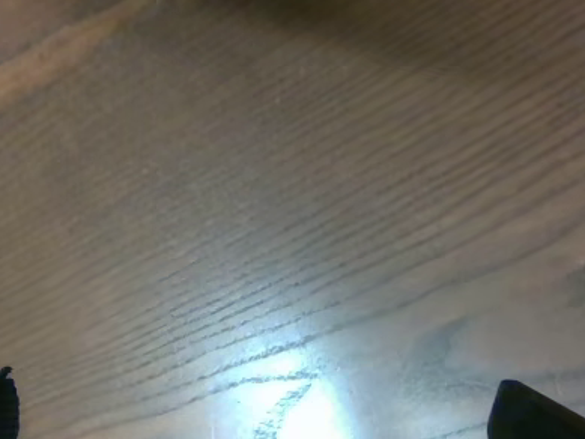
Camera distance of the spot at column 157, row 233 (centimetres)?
22.7
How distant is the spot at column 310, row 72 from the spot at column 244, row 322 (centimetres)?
11.8
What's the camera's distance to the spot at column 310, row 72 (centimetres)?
21.2
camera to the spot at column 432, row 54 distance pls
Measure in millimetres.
210
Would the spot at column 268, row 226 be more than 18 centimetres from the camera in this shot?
Yes
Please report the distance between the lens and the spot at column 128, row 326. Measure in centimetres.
23.6
